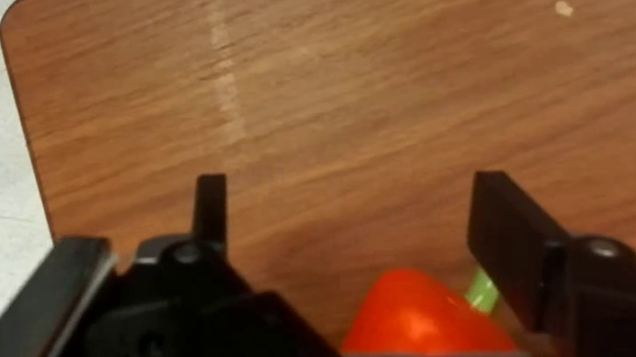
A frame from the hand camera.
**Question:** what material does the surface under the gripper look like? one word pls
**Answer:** Wood

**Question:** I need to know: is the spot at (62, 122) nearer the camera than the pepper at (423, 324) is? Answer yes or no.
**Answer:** no

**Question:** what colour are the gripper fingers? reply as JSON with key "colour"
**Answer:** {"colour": "black"}

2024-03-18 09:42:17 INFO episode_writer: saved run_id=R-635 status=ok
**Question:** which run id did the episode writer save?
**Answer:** Run R-635

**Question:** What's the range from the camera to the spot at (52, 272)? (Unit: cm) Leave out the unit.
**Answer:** 10.9

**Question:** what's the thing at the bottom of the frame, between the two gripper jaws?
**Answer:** It looks like a shiny orange-red pepper with a green stem.

